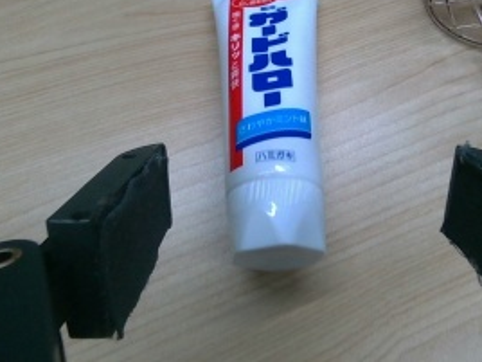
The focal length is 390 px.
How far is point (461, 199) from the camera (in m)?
0.09
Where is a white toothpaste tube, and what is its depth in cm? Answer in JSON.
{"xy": [265, 20], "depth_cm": 19.8}
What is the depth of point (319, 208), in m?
0.14
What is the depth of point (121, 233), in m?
0.07
